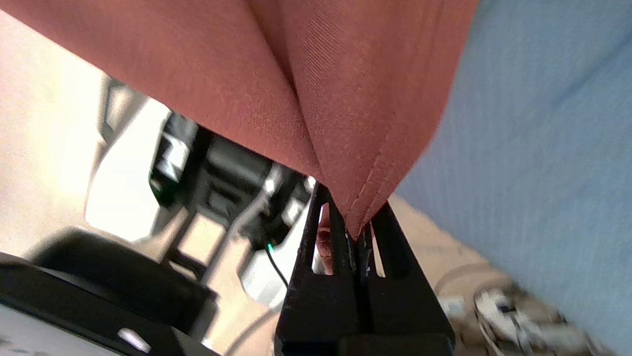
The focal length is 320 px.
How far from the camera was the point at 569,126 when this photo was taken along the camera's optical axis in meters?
0.177

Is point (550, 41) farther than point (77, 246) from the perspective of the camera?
No

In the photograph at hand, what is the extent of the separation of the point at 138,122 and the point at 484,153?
688mm

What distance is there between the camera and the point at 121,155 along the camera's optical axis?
0.704 meters

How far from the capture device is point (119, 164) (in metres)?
0.712

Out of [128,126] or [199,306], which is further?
[128,126]

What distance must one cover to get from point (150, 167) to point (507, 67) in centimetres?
73.0

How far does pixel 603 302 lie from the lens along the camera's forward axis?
0.250 meters

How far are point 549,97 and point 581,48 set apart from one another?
1.01 inches

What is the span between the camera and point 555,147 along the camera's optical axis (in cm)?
18.6

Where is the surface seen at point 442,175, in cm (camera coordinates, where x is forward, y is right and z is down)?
(21.1, 8.4, -0.3)

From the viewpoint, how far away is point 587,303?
25.5 centimetres

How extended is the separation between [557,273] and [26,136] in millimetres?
1469

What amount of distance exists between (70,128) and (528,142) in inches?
50.68

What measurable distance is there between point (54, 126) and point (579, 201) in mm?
1364

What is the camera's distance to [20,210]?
1210 millimetres

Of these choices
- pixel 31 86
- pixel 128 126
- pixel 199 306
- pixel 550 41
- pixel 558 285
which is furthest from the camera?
pixel 31 86

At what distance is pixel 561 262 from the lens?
0.237 meters

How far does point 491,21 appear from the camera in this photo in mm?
151

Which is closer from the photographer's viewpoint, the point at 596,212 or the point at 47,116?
the point at 596,212

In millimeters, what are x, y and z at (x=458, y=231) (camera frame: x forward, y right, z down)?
(244, 110, 39)

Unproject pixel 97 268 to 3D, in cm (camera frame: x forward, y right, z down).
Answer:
(32.2, -22.6, 8.9)

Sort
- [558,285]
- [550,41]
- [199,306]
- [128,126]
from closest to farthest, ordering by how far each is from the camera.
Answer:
1. [550,41]
2. [558,285]
3. [199,306]
4. [128,126]
